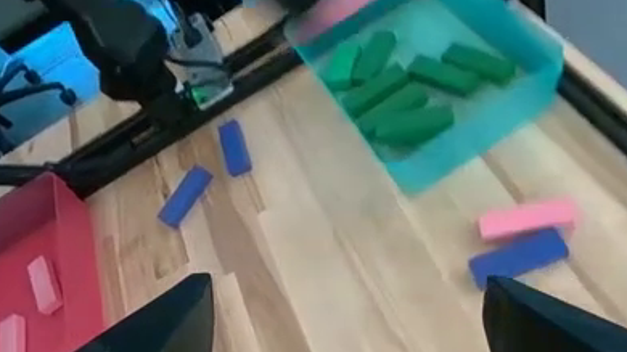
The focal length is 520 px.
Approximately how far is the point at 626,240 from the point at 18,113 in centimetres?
268.4

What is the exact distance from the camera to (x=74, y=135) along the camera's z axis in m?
0.77

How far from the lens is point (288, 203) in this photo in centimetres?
55.1

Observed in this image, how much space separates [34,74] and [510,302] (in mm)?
2980

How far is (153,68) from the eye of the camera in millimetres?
595

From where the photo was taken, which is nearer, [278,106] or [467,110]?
[467,110]

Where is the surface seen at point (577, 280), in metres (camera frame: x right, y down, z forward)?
(0.207, 0.082, 0.401)

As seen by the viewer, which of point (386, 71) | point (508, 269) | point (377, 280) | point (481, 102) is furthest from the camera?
point (386, 71)

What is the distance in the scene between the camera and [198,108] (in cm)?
66.3

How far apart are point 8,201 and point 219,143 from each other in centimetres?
26.9

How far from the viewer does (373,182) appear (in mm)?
525

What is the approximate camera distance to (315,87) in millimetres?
631

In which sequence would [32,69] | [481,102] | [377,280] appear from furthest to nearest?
1. [32,69]
2. [481,102]
3. [377,280]

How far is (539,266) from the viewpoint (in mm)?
412

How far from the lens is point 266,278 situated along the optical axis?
512mm

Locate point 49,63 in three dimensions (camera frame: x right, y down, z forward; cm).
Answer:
(-135.3, -57.3, 268.9)

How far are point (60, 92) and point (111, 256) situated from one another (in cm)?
212.9

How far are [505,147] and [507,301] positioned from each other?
1.392 feet

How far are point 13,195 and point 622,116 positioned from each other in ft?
2.18

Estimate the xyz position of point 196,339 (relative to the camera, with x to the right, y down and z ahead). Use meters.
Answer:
(-0.020, 0.028, 0.086)

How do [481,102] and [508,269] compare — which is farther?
[481,102]

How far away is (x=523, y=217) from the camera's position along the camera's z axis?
432 mm

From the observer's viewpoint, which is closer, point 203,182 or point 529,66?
point 529,66
